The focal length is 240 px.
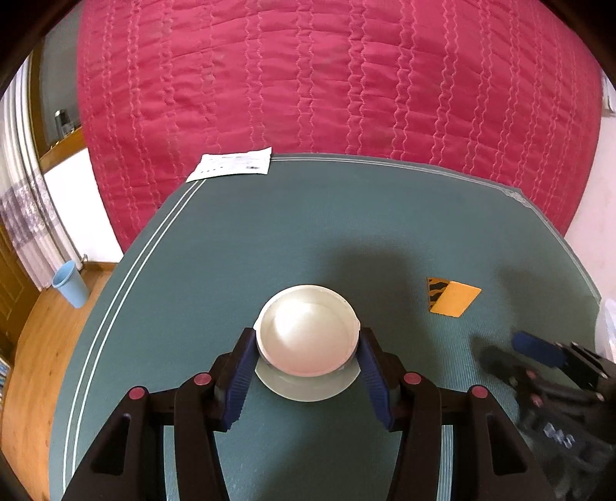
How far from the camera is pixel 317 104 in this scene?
0.384 m

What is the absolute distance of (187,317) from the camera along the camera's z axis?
17.8 cm

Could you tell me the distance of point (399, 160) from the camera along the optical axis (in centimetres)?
45.6

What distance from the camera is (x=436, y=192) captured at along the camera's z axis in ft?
1.109

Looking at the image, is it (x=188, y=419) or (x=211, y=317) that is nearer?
(x=188, y=419)

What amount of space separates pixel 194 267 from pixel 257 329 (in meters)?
0.141

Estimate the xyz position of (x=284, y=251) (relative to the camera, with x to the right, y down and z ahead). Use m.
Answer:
(-0.025, -0.021, 0.233)

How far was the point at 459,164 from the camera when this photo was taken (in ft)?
1.466

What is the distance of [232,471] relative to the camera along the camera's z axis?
0.101 meters

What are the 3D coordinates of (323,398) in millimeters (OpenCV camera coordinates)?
(7, 66, 112)

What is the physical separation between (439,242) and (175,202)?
14.32 inches

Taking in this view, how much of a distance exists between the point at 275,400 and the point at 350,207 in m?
0.238

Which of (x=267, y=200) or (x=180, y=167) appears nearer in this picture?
(x=267, y=200)

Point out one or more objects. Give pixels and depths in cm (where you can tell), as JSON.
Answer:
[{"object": "white round bowl-shaped lid", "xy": [308, 334], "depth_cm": 11.2}, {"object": "white paper sheet", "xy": [230, 165], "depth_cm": 37.9}, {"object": "blue cup", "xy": [71, 284]}, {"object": "green table mat", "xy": [269, 239], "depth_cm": 24.6}, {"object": "red quilted cover", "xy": [327, 76], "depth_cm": 34.3}]

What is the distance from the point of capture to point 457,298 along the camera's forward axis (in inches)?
6.37

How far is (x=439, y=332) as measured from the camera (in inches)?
6.67

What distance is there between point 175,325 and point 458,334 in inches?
9.29
